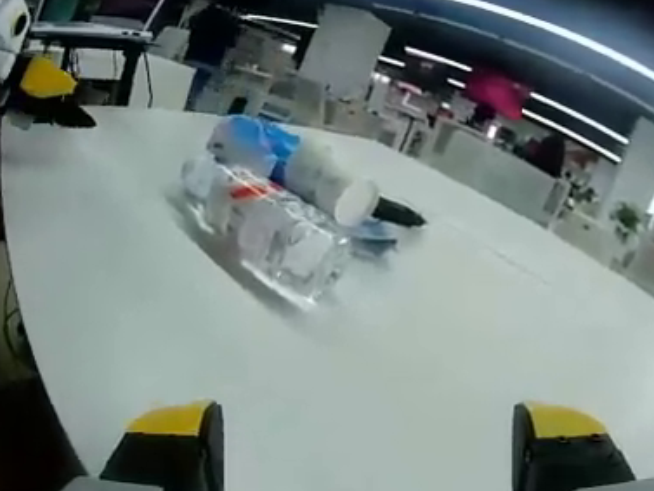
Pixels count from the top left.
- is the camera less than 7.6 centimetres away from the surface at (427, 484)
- no
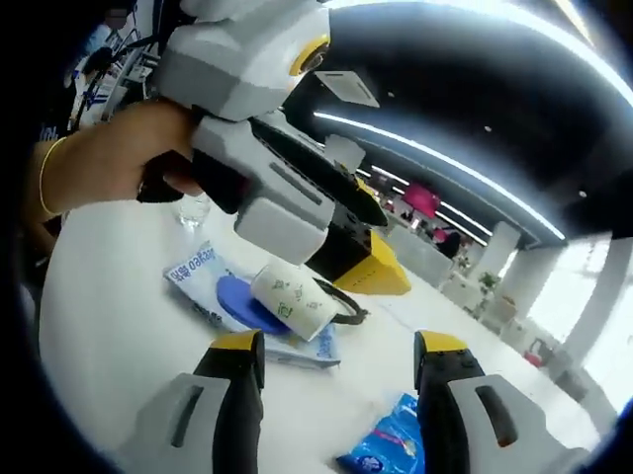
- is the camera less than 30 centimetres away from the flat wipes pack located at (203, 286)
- yes
